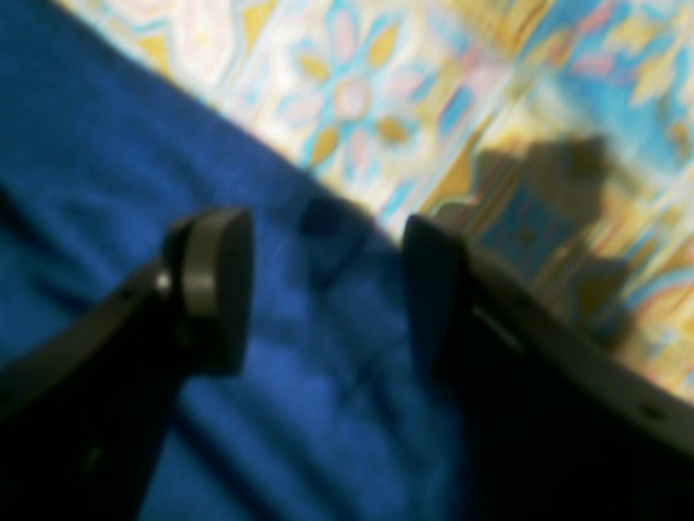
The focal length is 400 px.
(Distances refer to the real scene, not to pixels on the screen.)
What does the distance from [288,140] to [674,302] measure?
0.556 ft

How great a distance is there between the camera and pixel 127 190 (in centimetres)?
18.8

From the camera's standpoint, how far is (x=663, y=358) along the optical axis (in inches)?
6.54

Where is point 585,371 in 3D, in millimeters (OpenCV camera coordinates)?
(35, 16, 61)

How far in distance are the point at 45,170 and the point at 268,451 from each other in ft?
0.595

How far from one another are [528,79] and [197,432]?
219mm

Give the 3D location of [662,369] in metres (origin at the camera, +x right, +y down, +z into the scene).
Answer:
(0.127, 0.044, 0.167)

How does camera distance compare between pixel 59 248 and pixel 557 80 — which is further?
pixel 59 248

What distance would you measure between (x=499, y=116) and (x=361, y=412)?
0.464 ft

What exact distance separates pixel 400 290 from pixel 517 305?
10.0 centimetres

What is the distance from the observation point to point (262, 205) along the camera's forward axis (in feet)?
0.589

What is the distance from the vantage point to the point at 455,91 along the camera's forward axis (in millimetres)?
162

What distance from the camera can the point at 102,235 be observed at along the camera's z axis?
0.629 ft

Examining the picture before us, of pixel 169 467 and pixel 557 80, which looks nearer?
pixel 557 80

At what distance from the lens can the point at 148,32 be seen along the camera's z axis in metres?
0.179

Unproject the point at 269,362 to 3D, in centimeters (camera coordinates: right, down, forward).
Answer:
(-3.8, 4.9, 18.8)

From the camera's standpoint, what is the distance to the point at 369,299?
0.589 ft

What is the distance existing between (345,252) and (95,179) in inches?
5.11

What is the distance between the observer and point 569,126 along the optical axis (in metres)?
0.158

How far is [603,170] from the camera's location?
0.159 meters
